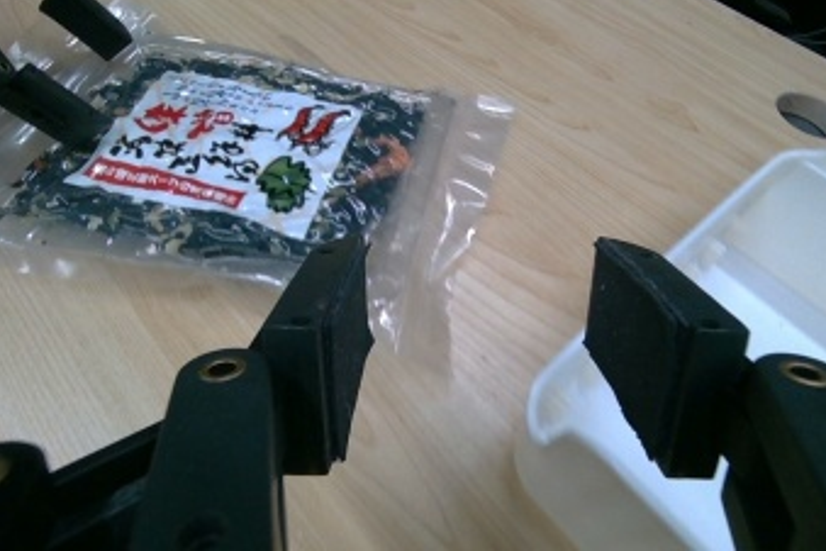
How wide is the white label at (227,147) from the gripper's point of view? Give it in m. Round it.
~0.11 m

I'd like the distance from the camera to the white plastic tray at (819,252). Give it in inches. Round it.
~10 in

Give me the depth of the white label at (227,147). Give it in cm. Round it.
~26 cm

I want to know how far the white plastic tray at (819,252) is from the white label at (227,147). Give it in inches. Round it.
~12 in

